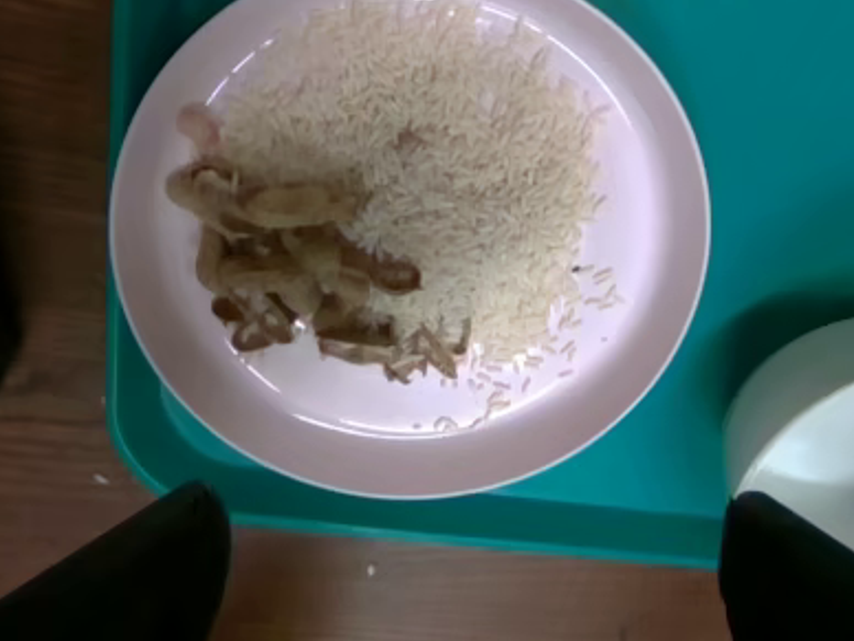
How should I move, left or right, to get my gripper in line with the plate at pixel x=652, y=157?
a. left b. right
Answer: b. right
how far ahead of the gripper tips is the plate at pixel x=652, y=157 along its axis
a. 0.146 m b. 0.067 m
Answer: a. 0.146 m
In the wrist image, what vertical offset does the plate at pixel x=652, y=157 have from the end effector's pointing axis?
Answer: up 0.005 m
